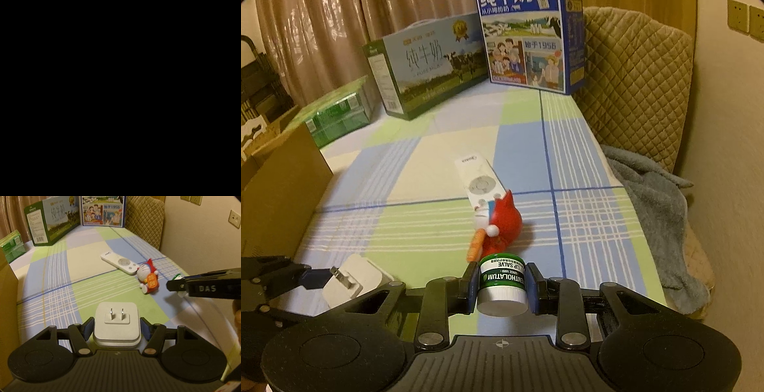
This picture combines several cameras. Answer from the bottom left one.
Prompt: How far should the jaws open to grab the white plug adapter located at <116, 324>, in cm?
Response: approx. 5.4 cm

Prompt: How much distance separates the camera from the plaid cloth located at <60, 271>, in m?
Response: approx. 0.274 m

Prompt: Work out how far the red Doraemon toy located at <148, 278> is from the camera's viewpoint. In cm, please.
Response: approx. 21.9 cm

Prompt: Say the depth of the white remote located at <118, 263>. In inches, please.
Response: approx. 10.9 in

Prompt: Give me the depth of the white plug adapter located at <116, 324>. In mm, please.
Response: approx. 128 mm

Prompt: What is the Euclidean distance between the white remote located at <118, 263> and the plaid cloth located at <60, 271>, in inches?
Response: approx. 6.3 in

